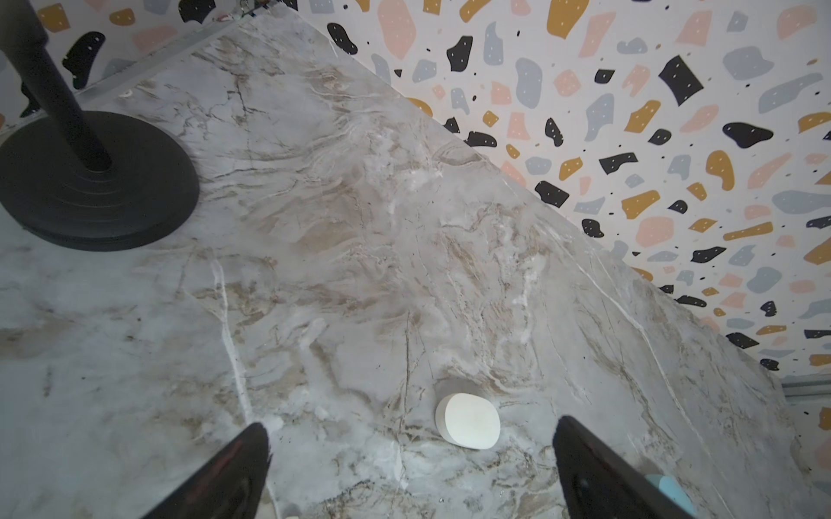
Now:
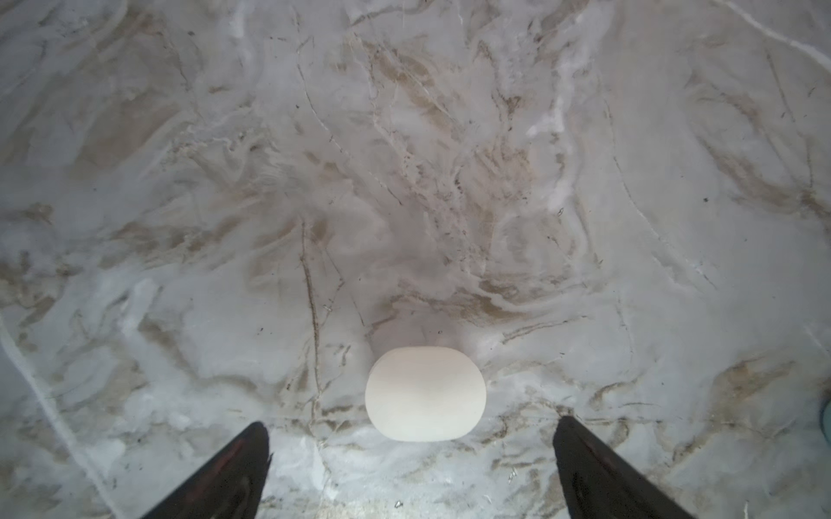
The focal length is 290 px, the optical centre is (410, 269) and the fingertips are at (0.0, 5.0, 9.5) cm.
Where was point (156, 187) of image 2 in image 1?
[337, 269]
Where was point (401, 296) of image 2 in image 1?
[452, 367]
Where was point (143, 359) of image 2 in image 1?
[307, 366]
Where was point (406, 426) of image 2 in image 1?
[465, 437]
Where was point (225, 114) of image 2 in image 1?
[378, 245]
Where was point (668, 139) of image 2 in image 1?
[568, 323]
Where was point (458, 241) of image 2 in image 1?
[481, 345]
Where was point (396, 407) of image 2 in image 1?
[460, 425]
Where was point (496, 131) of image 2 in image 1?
[499, 296]
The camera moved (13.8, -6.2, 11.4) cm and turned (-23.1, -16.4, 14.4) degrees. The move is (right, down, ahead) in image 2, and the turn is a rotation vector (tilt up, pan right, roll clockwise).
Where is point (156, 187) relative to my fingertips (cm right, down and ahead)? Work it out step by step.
In image 1: (337, 269)
Lens distortion: small
Corrected for the turn = (337, 269) rotated by (23.1, 16.4, -14.4) degrees = (407, 157)
Parallax in x = 407 - 156 = 251 px
Pixels from centre = 407 - 410 = -3 px
Depth = (focal length * move right - pixels from centre * move ahead) / parallax = (290 * 13.8 - (-3) * 11.4) / 251 = (4002 - (-34.2)) / 251 = 4036.2 / 251 = 16.1 cm
Right of the camera ~ -14.2 cm
Down from the camera ~ -4.3 cm
From the fingertips = (right, down, depth) - fingertips = (-14.2, -4.3, 16.1) - (0.0, 5.0, 9.5) = (-14.2, -9.3, 6.6) cm
Would closing now pinch that exact spot? no
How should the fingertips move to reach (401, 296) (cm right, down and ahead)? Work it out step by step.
In image 1: (452, 367)
Lens distortion: small
Corrected for the turn = (452, 367) rotated by (23.1, 16.4, -14.4) degrees = (549, 225)
Parallax in x = 549 - 401 = 148 px
Pixels from centre = 549 - 410 = 139 px
Depth = (focal length * move right - pixels from centre * move ahead) / parallax = (290 * 13.8 - 139 * 11.4) / 148 = (4002 - 1584.6) / 148 = 2417.4 / 148 = 16.3 cm
Right of the camera = (x - centre x) * depth / focal length = (401 - 410) * 16.3 / 290 = -0.5 cm
Down from the camera = (y - centre y) * depth / focal length = (296 - 269) * 16.3 / 290 = 1.5 cm
From the fingertips = (right, down, depth) - fingertips = (-0.5, 1.5, 16.3) - (0.0, 5.0, 9.5) = (-0.5, -3.5, 6.8) cm
Would closing now pinch that exact spot? no
